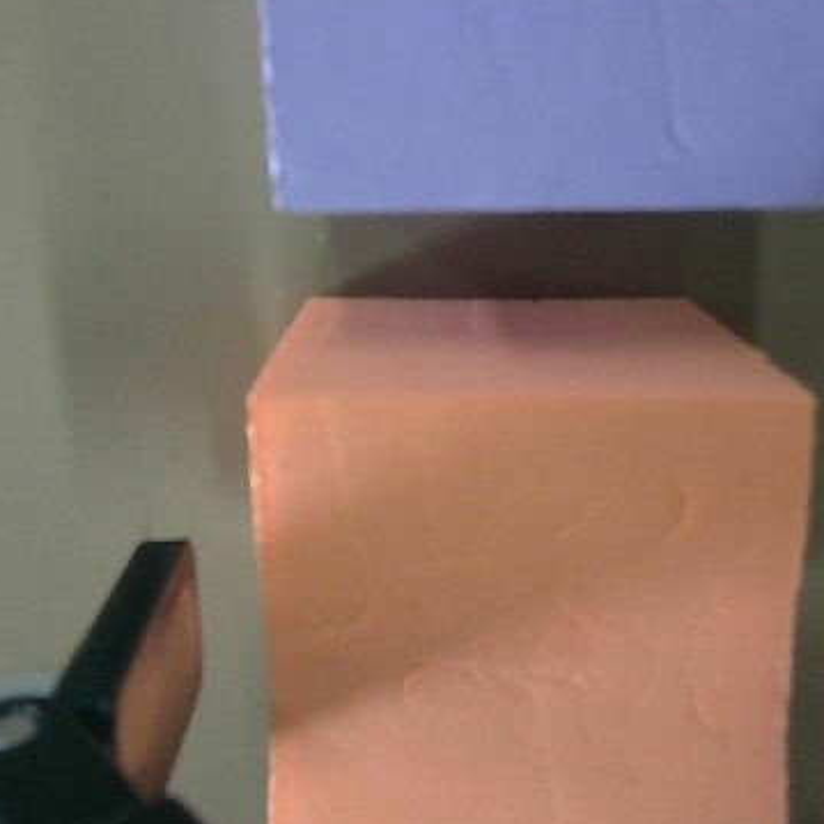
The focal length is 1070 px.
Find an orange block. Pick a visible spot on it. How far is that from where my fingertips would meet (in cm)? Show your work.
Where the fingertips would meet: at (518, 559), depth: about 15.9 cm
Orange block: at (531, 508), depth: about 11.9 cm
Forward = object depth - fingertip depth = 11.9 - 15.9 = -4.0 cm
Right of the fingertips: about -0.1 cm
Down from the fingertips: about -1.5 cm
Total distance = sqrt(forward^2 + right^2 + down^2) = sqrt((-4.0)^2 + (-0.1)^2 + (-1.5)^2) = 4.3 cm
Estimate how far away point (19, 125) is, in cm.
16.8
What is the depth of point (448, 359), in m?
0.13
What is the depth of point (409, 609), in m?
0.12
